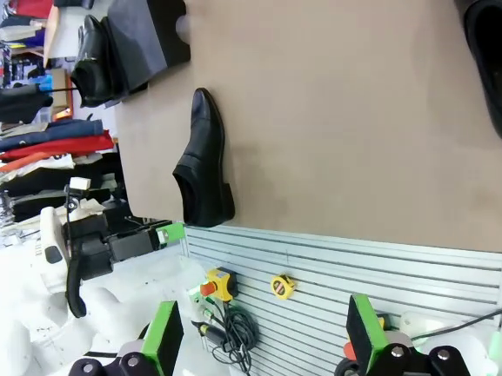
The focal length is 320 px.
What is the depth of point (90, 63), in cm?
65.9
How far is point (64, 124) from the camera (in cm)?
158.3
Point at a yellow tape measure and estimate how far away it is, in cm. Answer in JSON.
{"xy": [283, 286], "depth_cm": 75.2}
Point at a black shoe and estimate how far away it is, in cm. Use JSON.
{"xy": [208, 201], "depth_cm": 57.9}
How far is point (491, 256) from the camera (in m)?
0.407
